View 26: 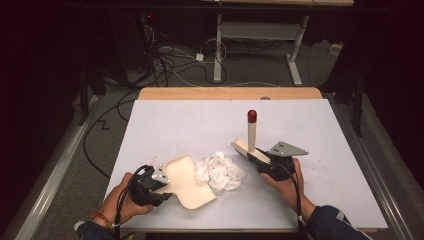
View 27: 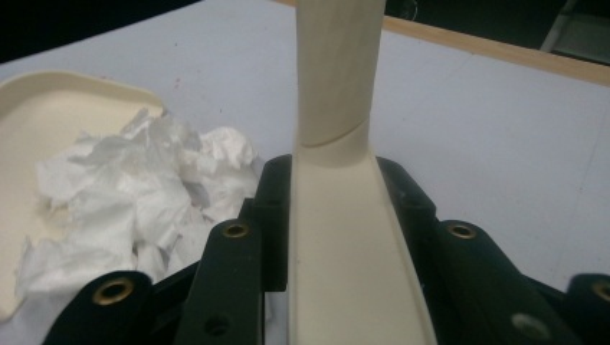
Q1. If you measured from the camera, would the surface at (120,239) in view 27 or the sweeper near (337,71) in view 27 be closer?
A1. sweeper near (337,71) in view 27

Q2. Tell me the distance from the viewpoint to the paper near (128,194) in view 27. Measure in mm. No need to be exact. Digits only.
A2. 167

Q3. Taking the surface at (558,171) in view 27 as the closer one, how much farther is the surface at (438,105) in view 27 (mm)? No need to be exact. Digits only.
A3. 58

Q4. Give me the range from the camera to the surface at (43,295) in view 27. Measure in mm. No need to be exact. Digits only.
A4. 139

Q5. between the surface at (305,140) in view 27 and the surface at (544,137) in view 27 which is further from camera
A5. surface at (544,137) in view 27

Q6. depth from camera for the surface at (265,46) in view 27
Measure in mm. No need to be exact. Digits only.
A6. 357

